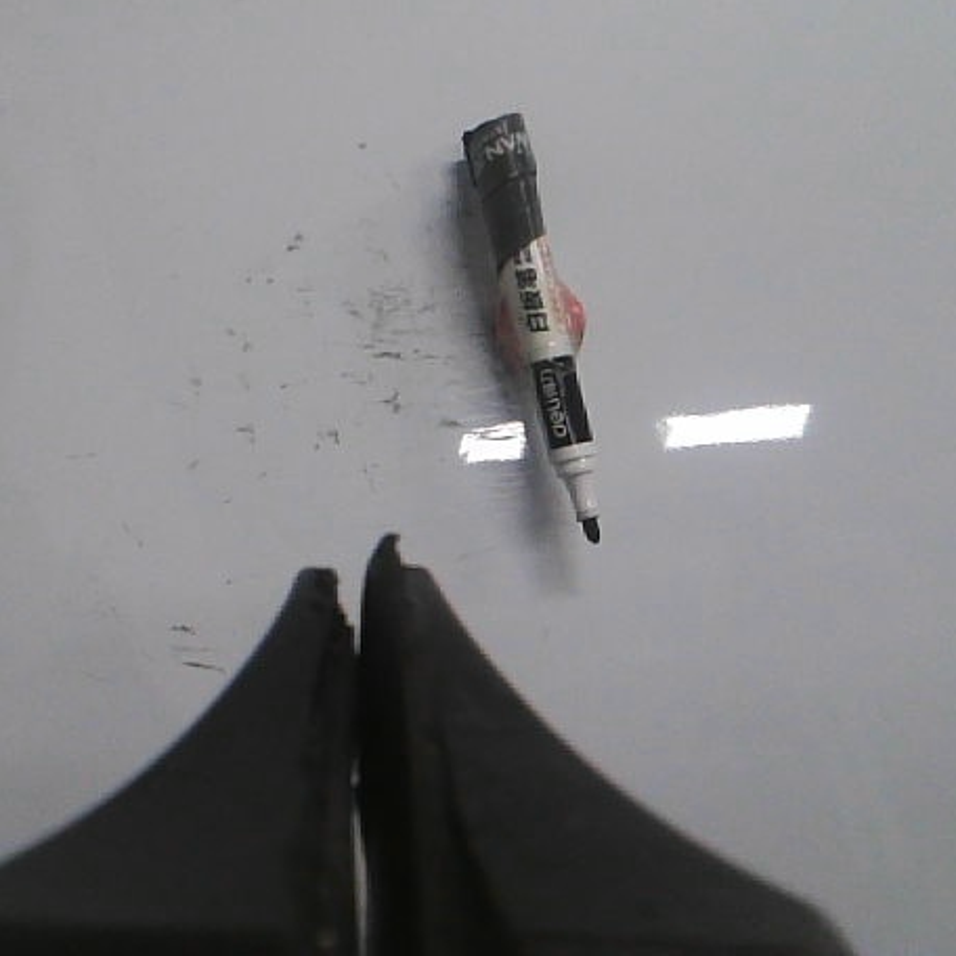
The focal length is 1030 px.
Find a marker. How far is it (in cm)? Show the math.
Pixel: (500, 154)
Edge pixels: (490, 120), (597, 541)
Size in the image = sqrt((597 - 490)^2 + (541 - 120)^2) = 434 px
True size: about 13.7 cm
Distance from the camera = focal length * true size / size in the image = 1030 * 13.7 / 434 = 32.5 cm
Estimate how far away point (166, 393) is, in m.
0.347
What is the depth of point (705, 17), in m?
0.363
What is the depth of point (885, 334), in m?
0.348
